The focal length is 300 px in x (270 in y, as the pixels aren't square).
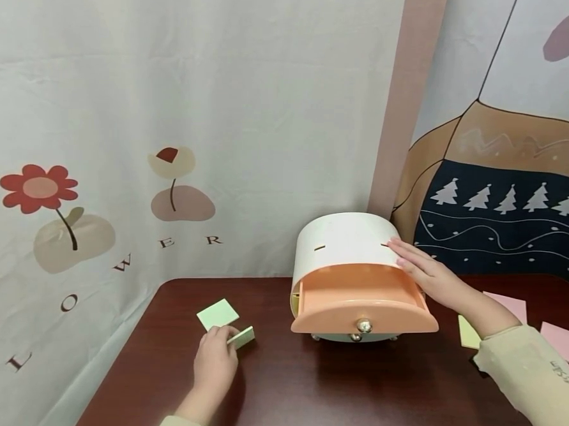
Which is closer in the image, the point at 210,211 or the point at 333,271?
the point at 333,271

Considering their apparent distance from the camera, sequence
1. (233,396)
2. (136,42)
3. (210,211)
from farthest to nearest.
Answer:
1. (210,211)
2. (233,396)
3. (136,42)

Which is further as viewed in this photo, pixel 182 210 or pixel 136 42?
pixel 182 210

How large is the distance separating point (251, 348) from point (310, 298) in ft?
0.74

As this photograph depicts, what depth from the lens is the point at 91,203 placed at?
0.57 meters

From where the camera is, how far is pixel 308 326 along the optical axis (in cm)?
44.8

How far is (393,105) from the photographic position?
0.50 meters

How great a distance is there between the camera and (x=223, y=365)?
49.0 cm

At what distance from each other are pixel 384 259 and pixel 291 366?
309mm

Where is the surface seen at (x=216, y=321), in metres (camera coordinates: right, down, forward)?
(-0.154, 0.276, 0.686)

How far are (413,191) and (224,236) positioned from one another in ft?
1.43

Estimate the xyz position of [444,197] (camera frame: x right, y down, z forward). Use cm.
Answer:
(32.7, -3.5, 61.8)

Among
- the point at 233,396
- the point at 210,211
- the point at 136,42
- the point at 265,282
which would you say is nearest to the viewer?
the point at 136,42

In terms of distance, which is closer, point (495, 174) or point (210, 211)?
point (495, 174)

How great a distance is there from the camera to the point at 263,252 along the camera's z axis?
0.74 metres

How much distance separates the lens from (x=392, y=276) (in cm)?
53.5

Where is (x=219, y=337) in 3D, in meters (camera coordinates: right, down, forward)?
(-0.116, 0.246, 0.532)

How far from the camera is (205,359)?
501 millimetres

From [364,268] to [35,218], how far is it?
59.0 cm

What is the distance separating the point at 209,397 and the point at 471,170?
24.27 inches

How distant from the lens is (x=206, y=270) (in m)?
0.81

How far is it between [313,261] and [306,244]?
5.8 centimetres

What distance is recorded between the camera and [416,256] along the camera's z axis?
19.06 inches
